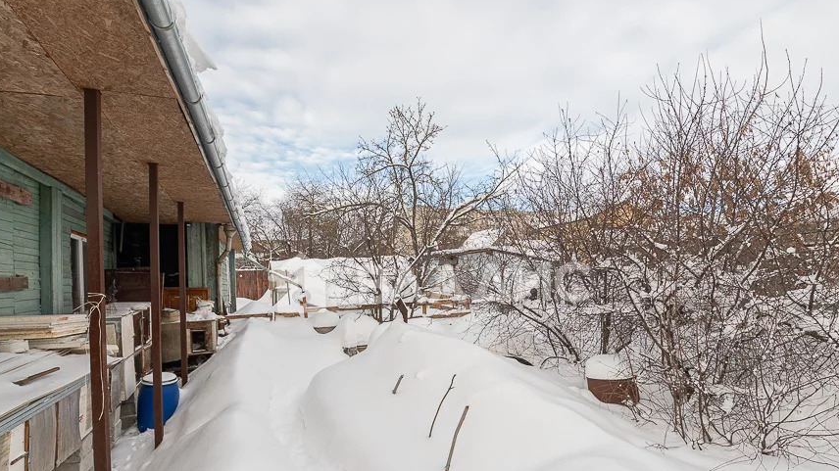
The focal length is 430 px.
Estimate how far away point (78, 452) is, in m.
3.924
